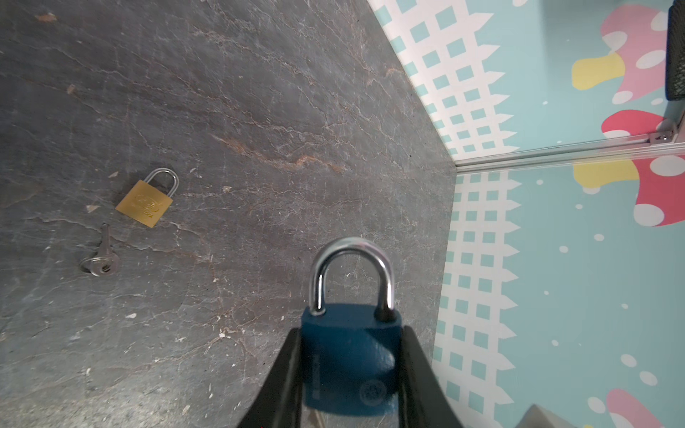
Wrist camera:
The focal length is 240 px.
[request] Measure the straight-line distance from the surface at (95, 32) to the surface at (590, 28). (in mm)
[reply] 636
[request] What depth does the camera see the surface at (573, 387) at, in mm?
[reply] 452
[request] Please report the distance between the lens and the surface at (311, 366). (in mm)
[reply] 85
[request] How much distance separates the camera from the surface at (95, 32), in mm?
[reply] 163
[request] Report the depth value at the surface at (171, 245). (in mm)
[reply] 194
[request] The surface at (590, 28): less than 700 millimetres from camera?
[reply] yes
